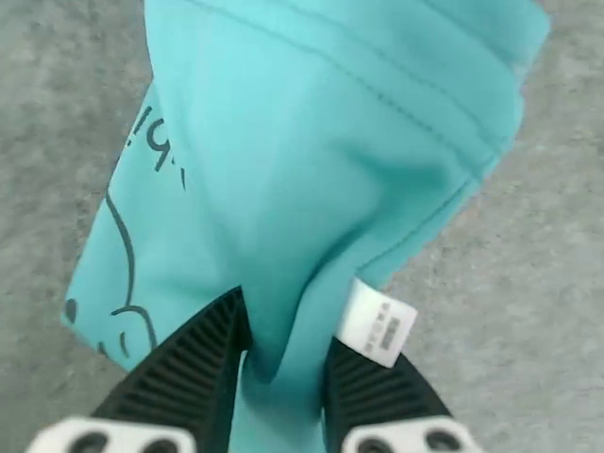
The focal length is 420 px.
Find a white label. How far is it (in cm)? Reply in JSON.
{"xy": [370, 326], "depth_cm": 9.8}
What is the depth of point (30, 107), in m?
0.200
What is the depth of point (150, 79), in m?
0.208
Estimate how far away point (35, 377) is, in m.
0.227
